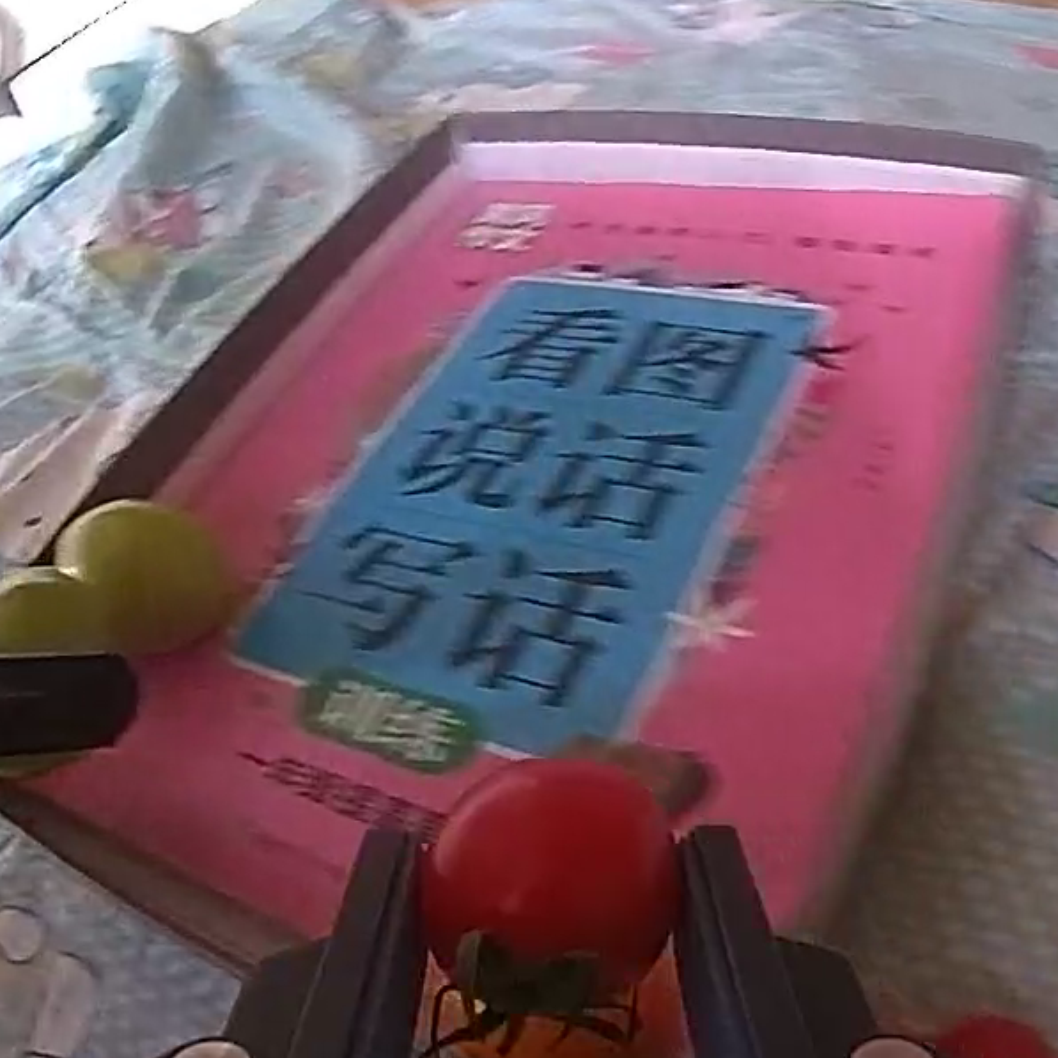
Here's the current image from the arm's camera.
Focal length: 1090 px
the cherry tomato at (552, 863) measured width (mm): 27
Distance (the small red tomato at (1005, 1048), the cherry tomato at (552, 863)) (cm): 10.8
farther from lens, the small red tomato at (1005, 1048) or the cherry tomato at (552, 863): small red tomato
